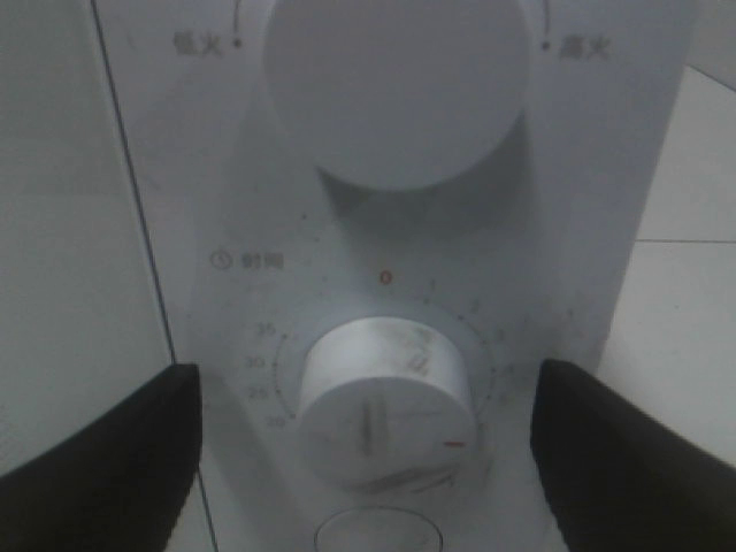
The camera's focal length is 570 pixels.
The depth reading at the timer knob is 11.2 cm.
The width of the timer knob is 3.5 cm.
